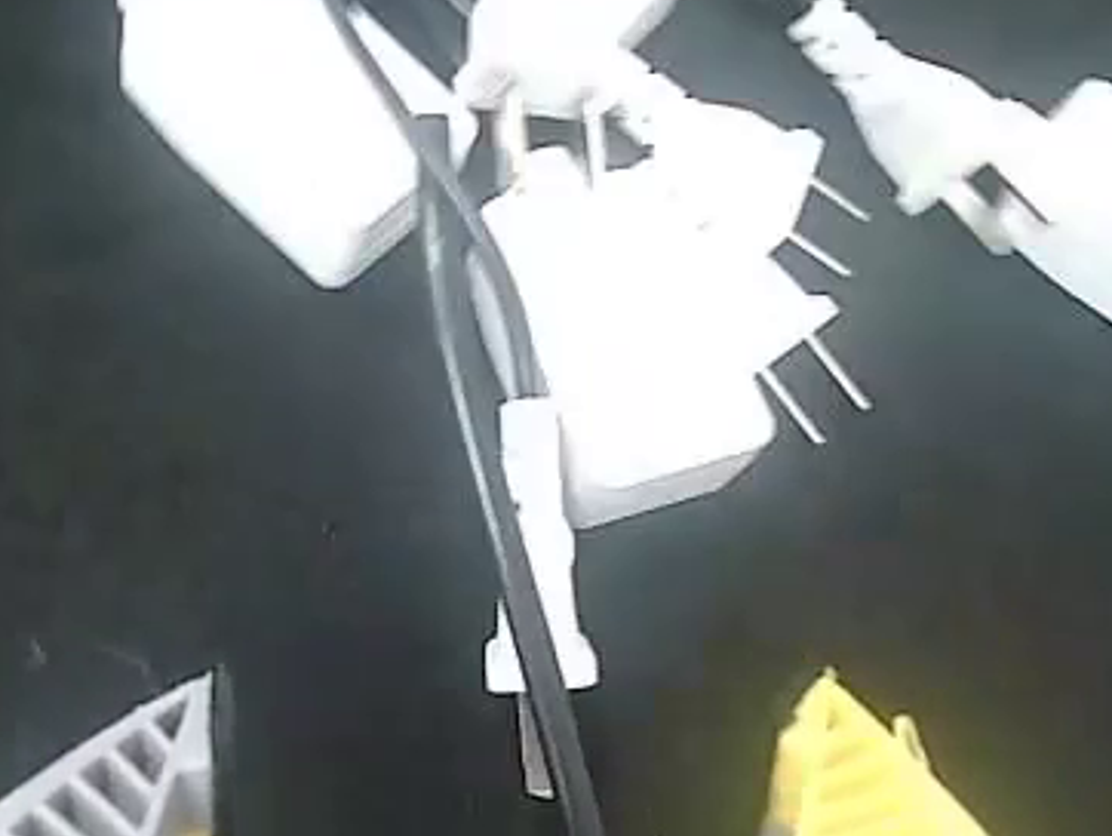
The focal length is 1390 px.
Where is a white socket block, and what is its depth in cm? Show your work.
Pixel: (241, 72)
Opposite edges: (196, 167), (335, 38)
Size in pixels = sqrt((335 - 196)**2 + (167 - 38)**2) = 190 px
Physical size ~ 2.8 cm
Depth = focal length * physical size / size in pixels = 1390 * 2.8 / 190 = 20.5 cm
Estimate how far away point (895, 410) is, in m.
0.231
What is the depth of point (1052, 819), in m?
0.213
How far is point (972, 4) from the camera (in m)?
0.266
